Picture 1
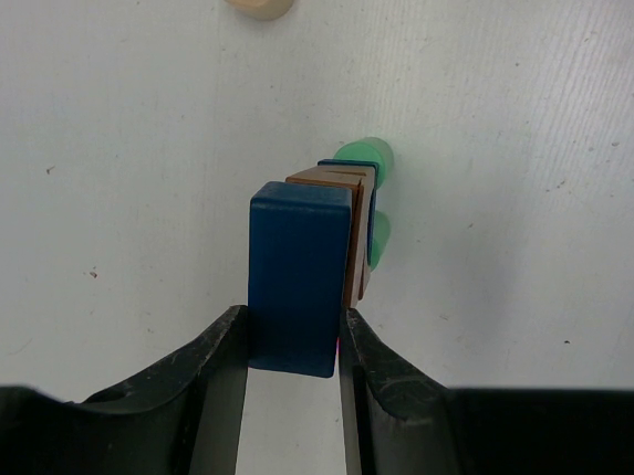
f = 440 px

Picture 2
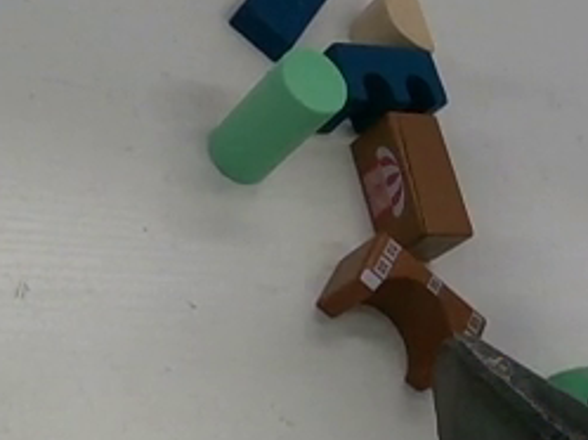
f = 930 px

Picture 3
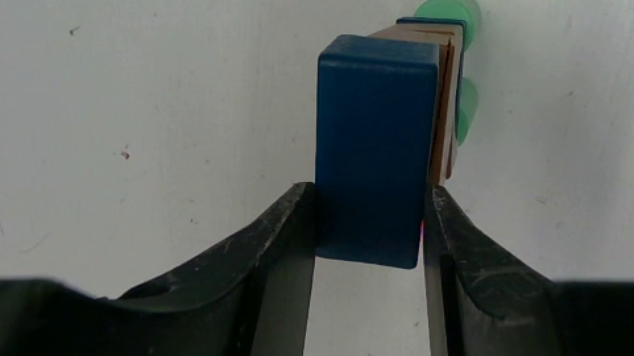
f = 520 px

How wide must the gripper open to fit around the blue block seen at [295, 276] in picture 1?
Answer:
Around 30 millimetres
